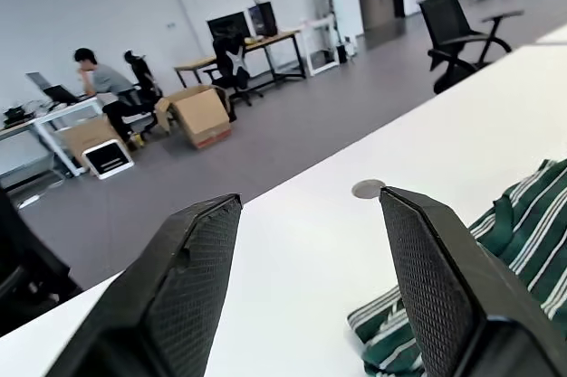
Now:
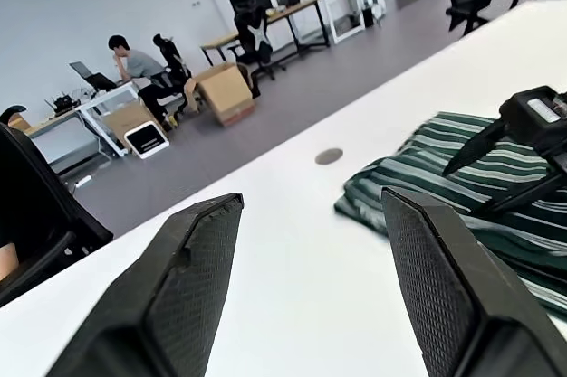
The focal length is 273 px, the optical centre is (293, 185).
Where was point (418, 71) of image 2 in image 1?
[431, 108]
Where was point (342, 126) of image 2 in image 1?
[364, 160]
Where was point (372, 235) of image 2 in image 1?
hidden
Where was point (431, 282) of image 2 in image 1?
on the gripper
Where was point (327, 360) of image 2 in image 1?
out of view
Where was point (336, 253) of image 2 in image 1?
hidden
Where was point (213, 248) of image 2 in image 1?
on the gripper
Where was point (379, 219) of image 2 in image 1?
hidden
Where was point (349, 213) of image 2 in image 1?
hidden
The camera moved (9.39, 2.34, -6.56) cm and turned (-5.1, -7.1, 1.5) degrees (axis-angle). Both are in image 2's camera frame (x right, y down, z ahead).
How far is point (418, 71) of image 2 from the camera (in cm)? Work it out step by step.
Same point in image 1: (431, 108)
Lens distortion: small
Without the rotation = (431, 108) rotated by (5.1, 7.1, -1.5) degrees = (479, 69)
Disparity in x = 479 - 418 = 61 px
Pixels from centre = 479 - 293 = 186 px
Depth = (focal length * move right - pixels from centre * move ahead) / disparity = (273 * 9.39 - 186 * (-6.56)) / 61 = (2563.47 - (-1220.16)) / 61 = 3783.63 / 61 = 62.0 cm
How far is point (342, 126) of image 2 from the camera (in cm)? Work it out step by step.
Same point in image 1: (364, 160)
Lens distortion: small
Without the rotation = (364, 160) rotated by (5.1, 7.1, -1.5) degrees = (402, 131)
Disparity in x = 402 - 342 = 60 px
Pixels from centre = 402 - 293 = 109 px
Depth = (focal length * move right - pixels from centre * move ahead) / disparity = (273 * 9.39 - 109 * (-6.56)) / 60 = (2563.47 - (-715.04)) / 60 = 3278.51 / 60 = 54.6 cm
